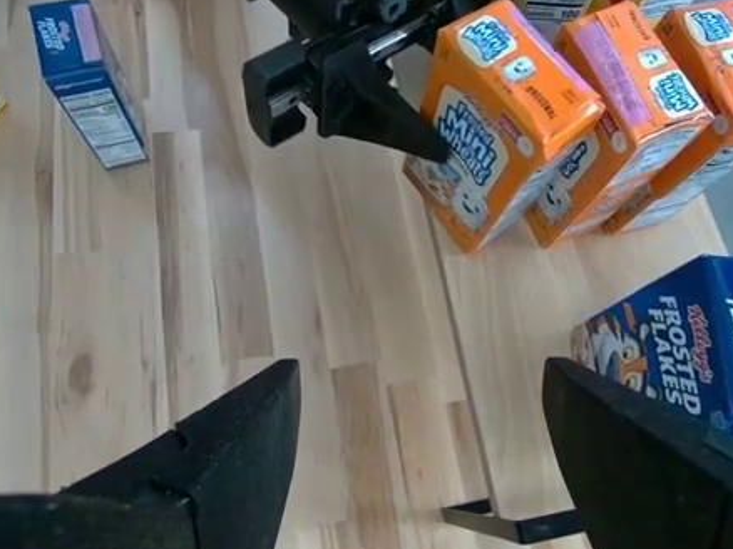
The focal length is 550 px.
Q: Which way should you move, and how far in each direction, so you point directly at the orange cereal box at x=718, y=44 (cm)?
A: right: 15.2, up: 7.4
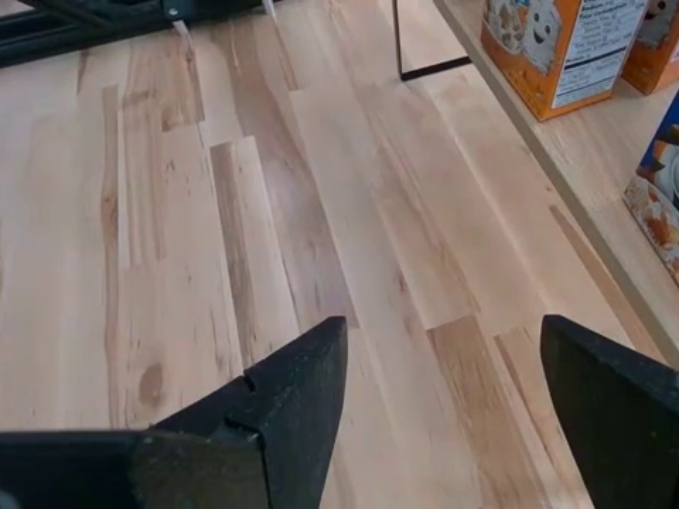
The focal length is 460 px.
Q: Which way should you move, and how far in each direction, so you point directly at the orange box at x=556, y=41 (cm)?
A: right: 5.5, up: 7.3
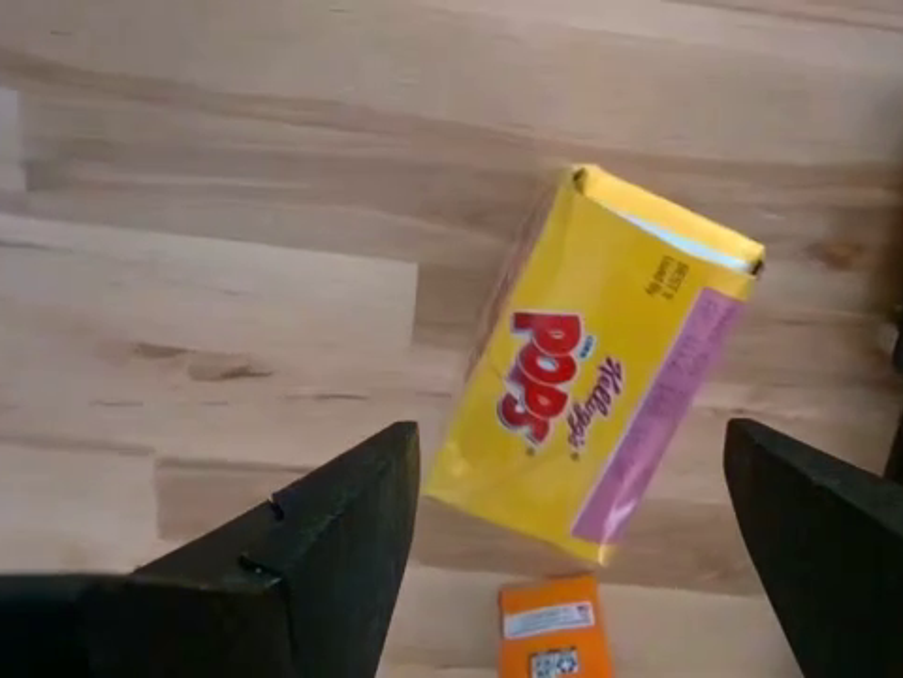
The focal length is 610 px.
Q: Which way should you move, and how far in each direction, so you point directly at the yellow cereal box at x=629, y=285 (cm)?
A: right: 0.8, up: 2.7
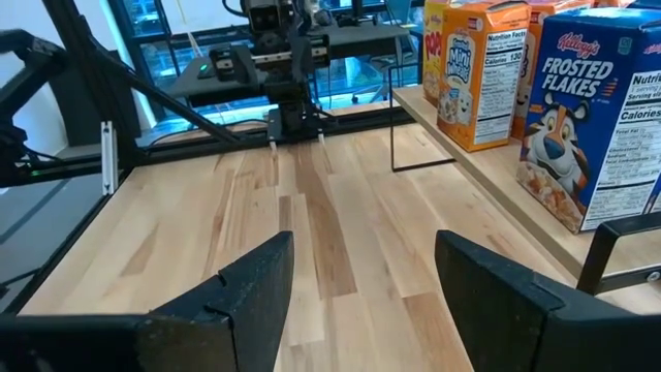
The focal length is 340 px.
Q: Which way should you move, and how far in each direction, so you point directly at the orange box at x=485, y=27 (cm)?
A: right: 10.6, up: 8.0
